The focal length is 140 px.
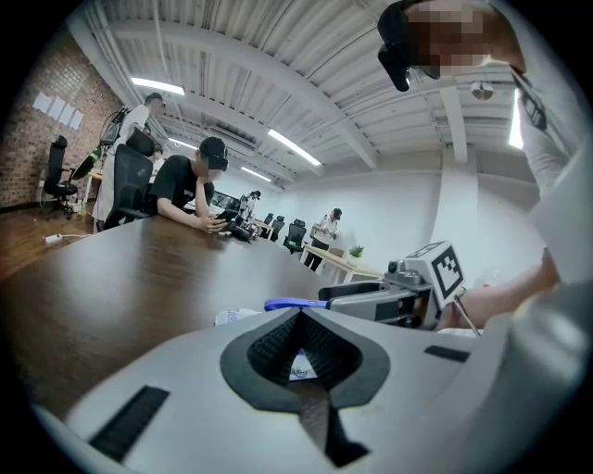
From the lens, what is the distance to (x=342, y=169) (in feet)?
10.509

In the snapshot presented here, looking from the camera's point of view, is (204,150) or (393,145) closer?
(204,150)

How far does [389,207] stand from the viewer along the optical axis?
2163mm

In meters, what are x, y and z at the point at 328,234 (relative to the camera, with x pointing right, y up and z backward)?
(0.623, 0.053, -2.793)

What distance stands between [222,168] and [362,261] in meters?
2.478

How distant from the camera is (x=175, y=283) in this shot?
205 millimetres

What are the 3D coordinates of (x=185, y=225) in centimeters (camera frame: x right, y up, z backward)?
(-56.1, 6.0, -59.2)

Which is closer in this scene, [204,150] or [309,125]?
[204,150]

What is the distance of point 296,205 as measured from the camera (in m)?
4.472

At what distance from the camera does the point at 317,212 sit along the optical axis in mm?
3636

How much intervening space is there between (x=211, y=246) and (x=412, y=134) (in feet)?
9.592

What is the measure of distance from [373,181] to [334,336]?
306.5 cm

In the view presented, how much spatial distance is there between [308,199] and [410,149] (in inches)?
111.47

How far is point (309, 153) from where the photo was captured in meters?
2.473

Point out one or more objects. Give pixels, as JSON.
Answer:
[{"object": "pack", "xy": [237, 317]}, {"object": "raised lid", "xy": [289, 302]}]

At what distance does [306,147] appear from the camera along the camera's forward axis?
10.377 ft

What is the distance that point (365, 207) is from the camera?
8.369 feet

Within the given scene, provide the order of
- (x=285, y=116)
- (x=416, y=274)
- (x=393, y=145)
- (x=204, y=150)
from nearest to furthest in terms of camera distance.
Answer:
(x=416, y=274)
(x=204, y=150)
(x=393, y=145)
(x=285, y=116)
